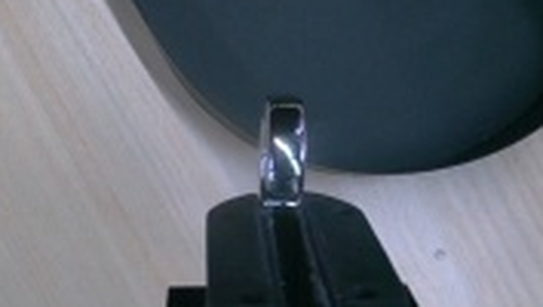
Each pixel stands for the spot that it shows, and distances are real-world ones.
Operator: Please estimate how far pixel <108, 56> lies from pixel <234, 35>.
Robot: 0.042 m
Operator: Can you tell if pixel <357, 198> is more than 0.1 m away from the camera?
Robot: Yes
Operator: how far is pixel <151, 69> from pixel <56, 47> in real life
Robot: 0.032 m
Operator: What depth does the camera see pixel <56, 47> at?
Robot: 0.216 m
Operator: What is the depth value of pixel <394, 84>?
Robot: 0.225 m
